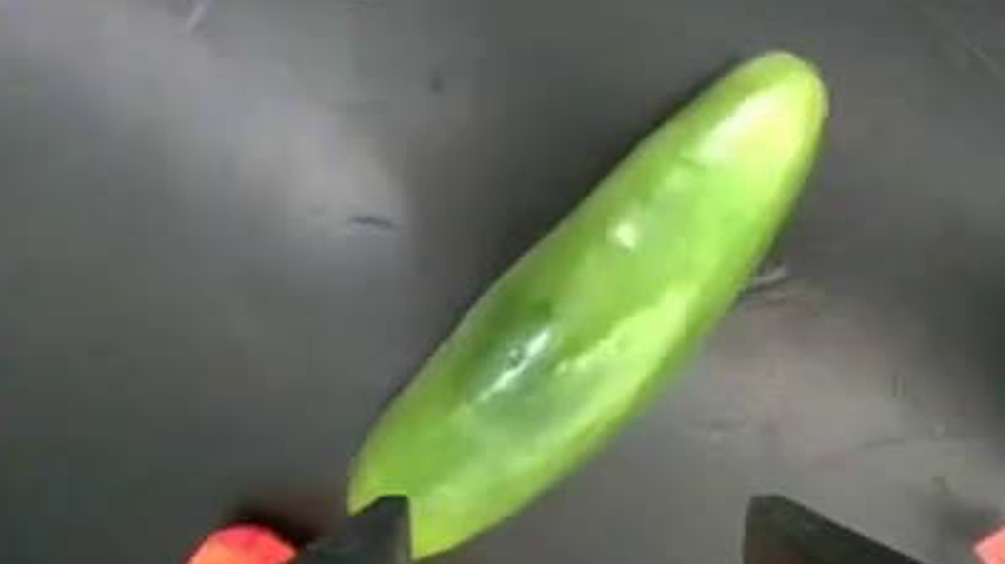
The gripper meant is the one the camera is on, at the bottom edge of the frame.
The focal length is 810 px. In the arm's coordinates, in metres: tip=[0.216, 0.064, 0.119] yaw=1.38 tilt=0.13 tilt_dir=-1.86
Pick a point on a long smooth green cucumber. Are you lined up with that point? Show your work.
Long smooth green cucumber: pixel (589, 303)
Going straight down, the gripper lands at: (615, 356)
Gap right in the image: about -0.006 m
Gap up in the image: about 0.012 m
Image right, in the arm's axes = (cos(yaw), sin(yaw)) = (cos(1.38), sin(1.38)) = (0.190, 0.982)
Image up, in the arm's axes = (-sin(yaw), cos(yaw)) = (-0.982, 0.190)
Move = gap right * image right + gap up * image up = -0.006 * (0.190, 0.982) + 0.012 * (-0.982, 0.190) = (-0.013, -0.004) m
Goal = tip + move = (0.216, 0.064) + (-0.013, -0.004) = (0.203, 0.060) m
Length of the move = sqrt((-0.013)^2 + (-0.004)^2) = 0.014 m
Lined up (within 0.02 m)? 0.014 < 0.02, so yes
